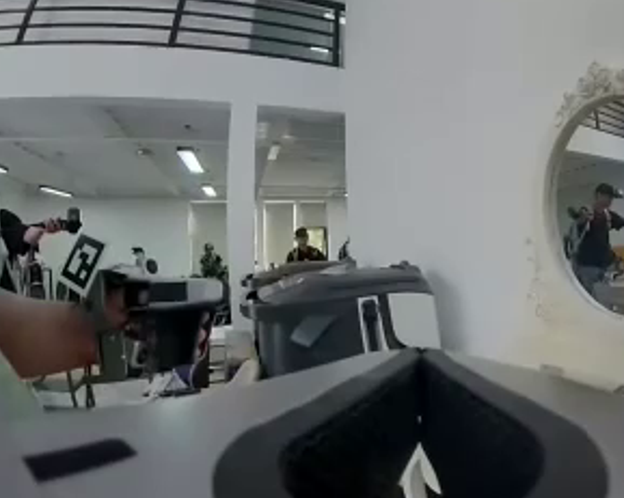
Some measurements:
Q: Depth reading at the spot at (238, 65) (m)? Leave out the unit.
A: 2.66
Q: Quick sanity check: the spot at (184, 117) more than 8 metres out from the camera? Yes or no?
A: No
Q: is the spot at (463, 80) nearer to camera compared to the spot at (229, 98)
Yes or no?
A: Yes
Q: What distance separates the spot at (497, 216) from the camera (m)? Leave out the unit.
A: 0.99
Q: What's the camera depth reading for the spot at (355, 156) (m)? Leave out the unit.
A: 2.62
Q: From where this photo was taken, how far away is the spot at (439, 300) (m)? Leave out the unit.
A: 1.46
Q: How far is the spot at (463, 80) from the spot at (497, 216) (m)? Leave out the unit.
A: 0.60
